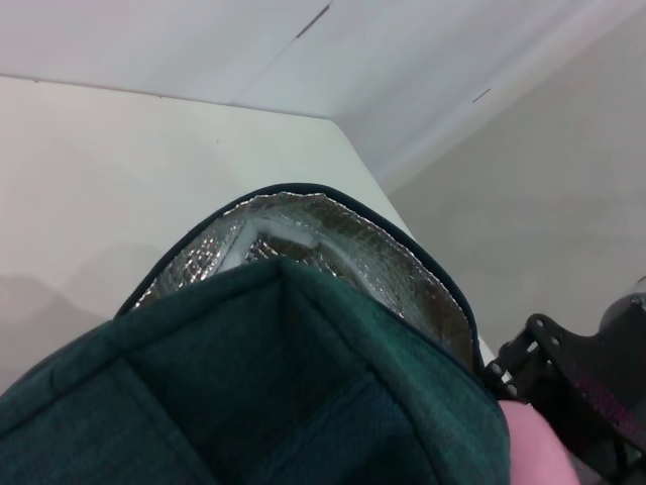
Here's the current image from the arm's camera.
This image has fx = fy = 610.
### In terms of distance from the camera, by what margin does point (384, 187) exceed point (213, 203) (m)?
By about 0.92 meters.

### Now determine: point (389, 167) or point (375, 31), which is farther from the camera?
Point (389, 167) sits farther back.

### Find the distance between point (541, 279) and the camera. I need it in m.
Maybe 1.48 meters.

### What's the depth of point (419, 190) in this frame (m)?
I'd say 1.53 meters.

### dist point (375, 31) to point (541, 279) (m)?
1.00 meters or so.

### What depth does the camera see point (577, 163) at (m)?
Point (577, 163) sits about 1.40 meters away.

